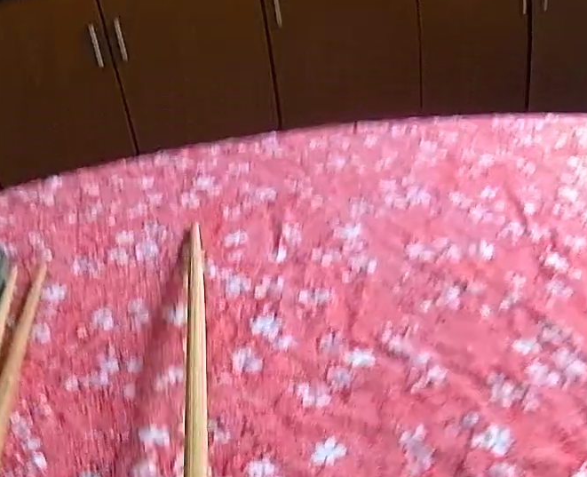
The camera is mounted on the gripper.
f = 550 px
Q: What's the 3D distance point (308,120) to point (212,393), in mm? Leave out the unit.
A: 1344
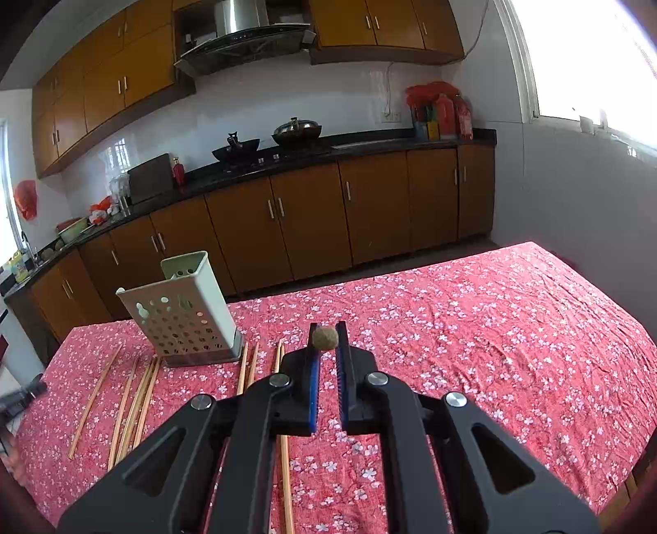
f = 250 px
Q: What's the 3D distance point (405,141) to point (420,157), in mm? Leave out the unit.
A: 281
